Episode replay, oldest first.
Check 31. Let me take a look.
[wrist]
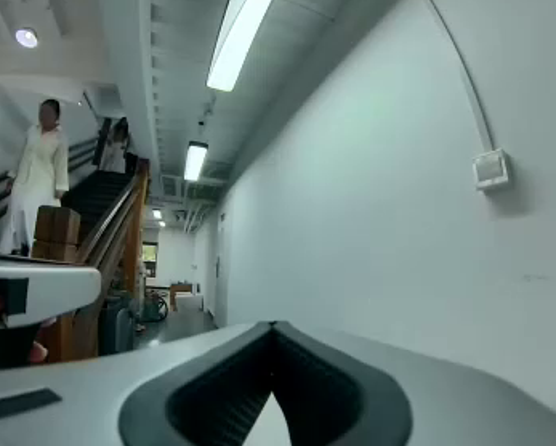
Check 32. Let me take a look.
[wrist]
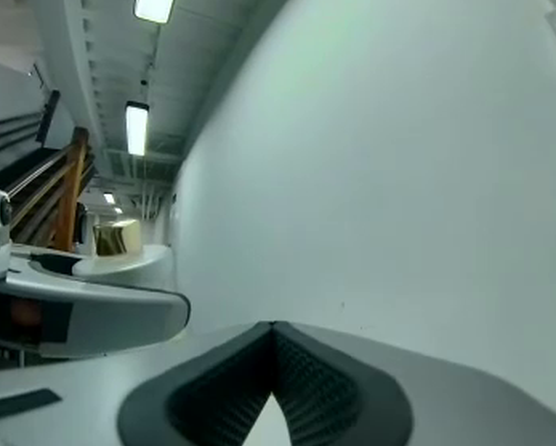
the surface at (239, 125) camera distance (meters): 1.09
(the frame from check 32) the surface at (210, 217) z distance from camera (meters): 1.36
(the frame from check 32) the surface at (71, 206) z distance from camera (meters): 1.80
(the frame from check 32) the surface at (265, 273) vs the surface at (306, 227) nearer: surface at (306, 227)
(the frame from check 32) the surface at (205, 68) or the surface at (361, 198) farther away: surface at (205, 68)
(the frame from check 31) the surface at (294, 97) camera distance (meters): 1.42
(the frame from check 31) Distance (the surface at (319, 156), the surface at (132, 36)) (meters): 1.38
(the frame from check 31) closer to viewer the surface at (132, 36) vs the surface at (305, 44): surface at (132, 36)
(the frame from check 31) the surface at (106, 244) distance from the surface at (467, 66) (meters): 2.09
